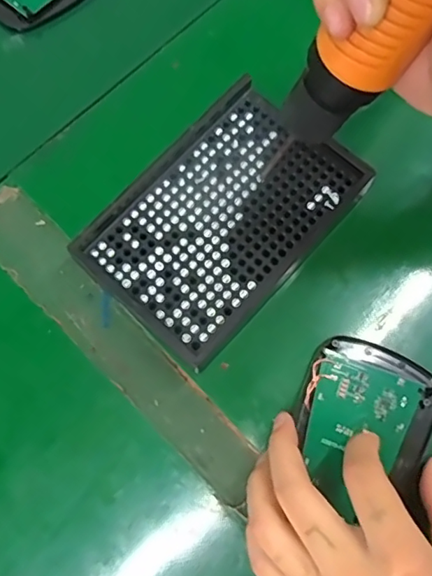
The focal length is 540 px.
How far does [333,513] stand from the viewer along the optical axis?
0.219m

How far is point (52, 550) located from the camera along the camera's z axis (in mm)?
255

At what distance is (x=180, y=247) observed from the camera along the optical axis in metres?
0.280

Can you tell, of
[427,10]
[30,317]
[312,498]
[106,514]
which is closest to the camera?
[427,10]

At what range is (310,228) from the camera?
28.2 centimetres

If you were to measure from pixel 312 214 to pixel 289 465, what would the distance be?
0.423 feet

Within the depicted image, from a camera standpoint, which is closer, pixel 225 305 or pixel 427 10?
pixel 427 10

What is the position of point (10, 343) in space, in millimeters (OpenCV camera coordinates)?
(-109, 29, 283)

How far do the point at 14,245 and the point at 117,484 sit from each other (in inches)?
5.53

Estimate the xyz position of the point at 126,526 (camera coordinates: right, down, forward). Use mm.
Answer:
(-43, 115, 256)

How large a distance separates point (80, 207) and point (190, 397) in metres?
0.126

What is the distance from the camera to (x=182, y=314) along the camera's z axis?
269 millimetres

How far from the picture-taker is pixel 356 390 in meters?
0.267

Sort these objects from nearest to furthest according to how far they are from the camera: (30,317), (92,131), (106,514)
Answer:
1. (106,514)
2. (30,317)
3. (92,131)

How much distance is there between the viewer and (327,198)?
285 millimetres

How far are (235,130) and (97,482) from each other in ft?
0.652

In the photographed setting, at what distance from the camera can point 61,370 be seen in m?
0.279

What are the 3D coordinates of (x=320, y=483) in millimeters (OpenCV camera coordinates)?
(49, 93, 254)

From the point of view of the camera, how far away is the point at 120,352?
0.919 feet

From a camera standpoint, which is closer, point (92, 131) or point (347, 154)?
point (347, 154)

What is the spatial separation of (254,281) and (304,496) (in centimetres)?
10.6

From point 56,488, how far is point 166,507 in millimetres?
56

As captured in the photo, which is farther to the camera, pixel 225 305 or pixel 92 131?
pixel 92 131
